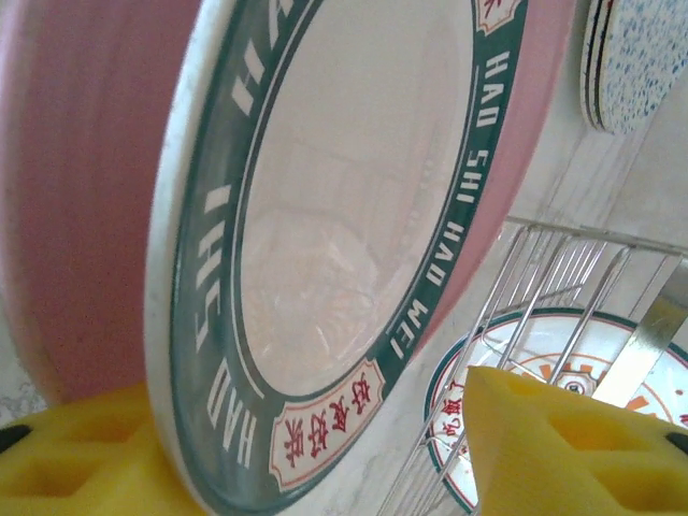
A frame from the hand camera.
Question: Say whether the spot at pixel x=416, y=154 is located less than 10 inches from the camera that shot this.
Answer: Yes.

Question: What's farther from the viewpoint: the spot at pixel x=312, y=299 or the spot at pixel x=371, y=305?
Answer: spot at pixel x=371, y=305

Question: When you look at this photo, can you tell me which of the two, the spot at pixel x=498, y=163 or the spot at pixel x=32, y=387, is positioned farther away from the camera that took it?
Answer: spot at pixel x=498, y=163

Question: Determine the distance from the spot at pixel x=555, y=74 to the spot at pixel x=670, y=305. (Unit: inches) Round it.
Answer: 5

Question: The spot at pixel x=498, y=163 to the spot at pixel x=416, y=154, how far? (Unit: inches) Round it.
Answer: 2

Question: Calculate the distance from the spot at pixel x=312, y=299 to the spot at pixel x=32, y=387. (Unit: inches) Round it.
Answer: 3

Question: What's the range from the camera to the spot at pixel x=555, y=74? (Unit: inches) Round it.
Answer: 7

